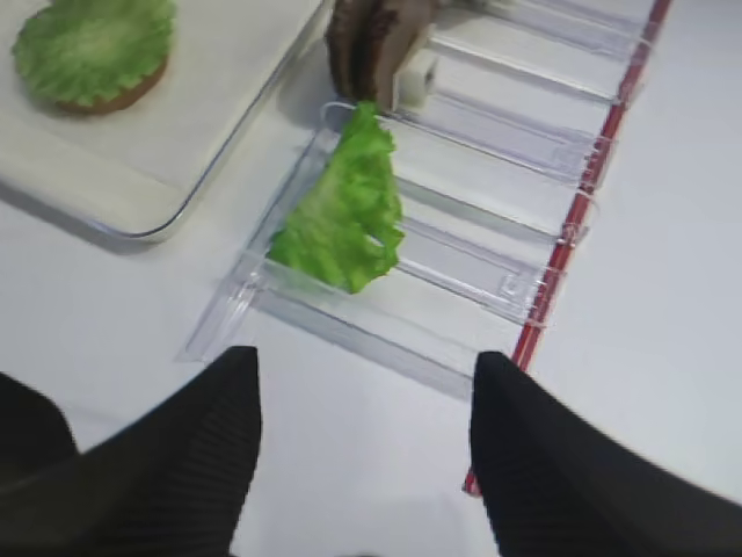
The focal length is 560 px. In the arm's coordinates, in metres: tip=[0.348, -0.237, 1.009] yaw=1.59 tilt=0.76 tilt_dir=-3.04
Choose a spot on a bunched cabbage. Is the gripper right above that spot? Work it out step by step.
Bunched cabbage: at (342, 214)
Going straight down, the gripper lands at: (397, 443)
Error right in the picture ≈ -0.026 m
Error up in the picture ≈ 0.112 m
Picture right, in the arm's axes = (cos(yaw), sin(yaw)) = (cos(1.59), sin(1.59)) = (-0.019, 1.000)
Picture up, in the arm's axes = (-sin(yaw), cos(yaw)) = (-1.000, -0.019)
Move = error right × picture right + error up × picture up = -0.026 × (-0.019, 1.000) + 0.112 × (-1.000, -0.019) = (-0.112, -0.028) m
Goal = tip + move = (0.348, -0.237) + (-0.112, -0.028) = (0.236, -0.265) m
Distance to move = √((-0.112)² + (-0.028)²) = 0.115 m
Lined up (within 0.02 m)? 0.115 ≥ 0.02, so no
